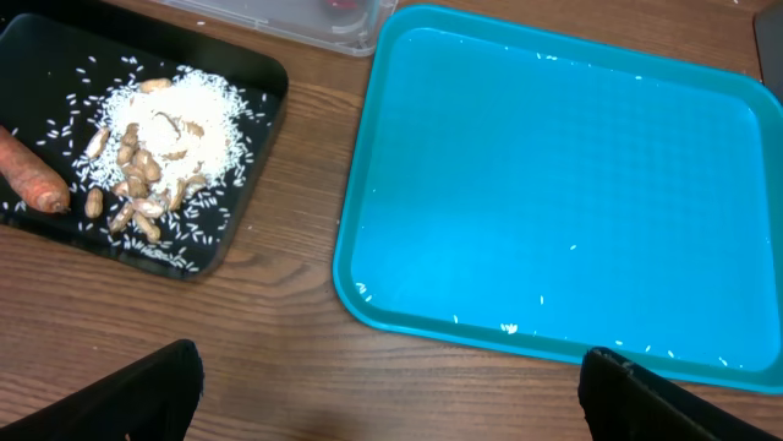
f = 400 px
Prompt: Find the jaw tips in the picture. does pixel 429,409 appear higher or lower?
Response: Lower

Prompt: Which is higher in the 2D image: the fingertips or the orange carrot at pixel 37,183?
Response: The orange carrot at pixel 37,183

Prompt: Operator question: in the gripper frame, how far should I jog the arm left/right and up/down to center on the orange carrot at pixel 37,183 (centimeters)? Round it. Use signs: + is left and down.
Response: [26, 3]

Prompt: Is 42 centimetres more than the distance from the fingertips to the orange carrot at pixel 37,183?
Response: Yep

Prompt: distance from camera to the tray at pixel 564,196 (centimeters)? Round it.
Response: 36

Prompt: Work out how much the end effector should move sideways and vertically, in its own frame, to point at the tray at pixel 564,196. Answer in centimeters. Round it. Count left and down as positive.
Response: [-16, 7]

